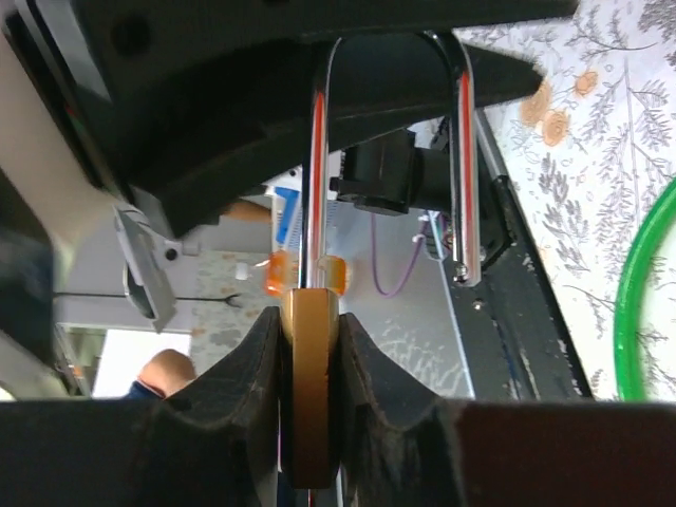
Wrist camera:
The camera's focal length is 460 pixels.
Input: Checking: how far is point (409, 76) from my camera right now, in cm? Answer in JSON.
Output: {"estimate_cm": 13.3}
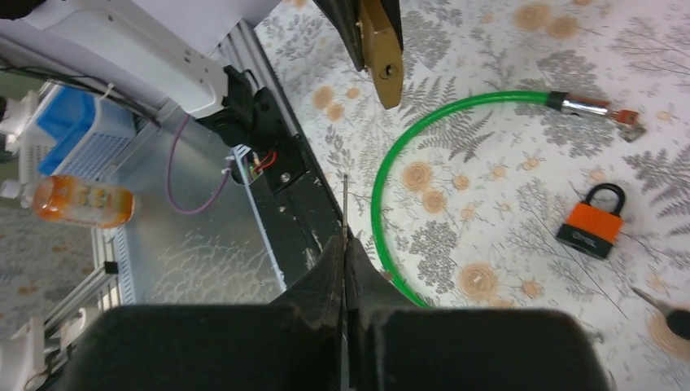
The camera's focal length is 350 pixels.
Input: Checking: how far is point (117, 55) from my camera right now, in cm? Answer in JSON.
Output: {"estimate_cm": 35.3}
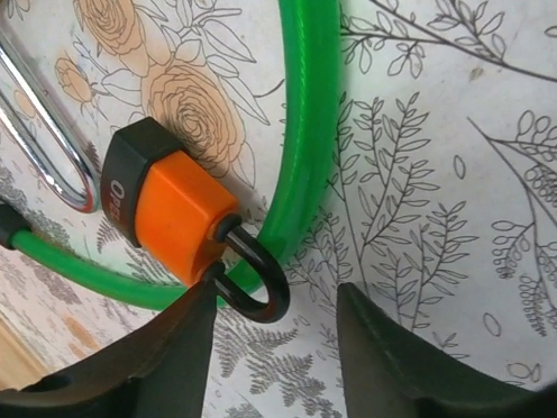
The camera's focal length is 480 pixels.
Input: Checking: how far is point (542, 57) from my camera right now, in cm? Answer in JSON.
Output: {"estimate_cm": 8.9}
